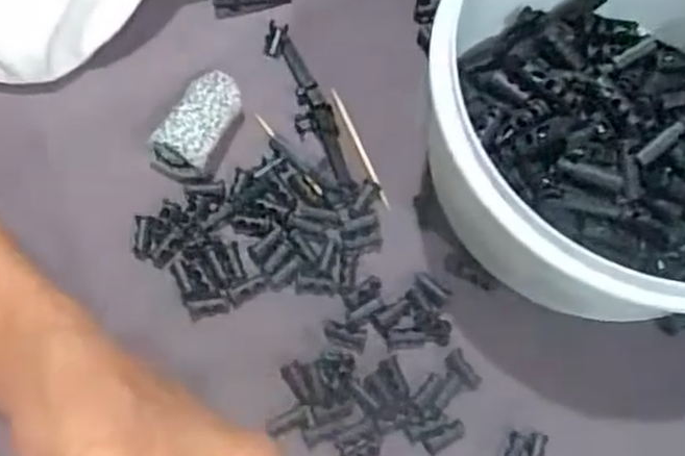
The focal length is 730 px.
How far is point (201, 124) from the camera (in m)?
0.305
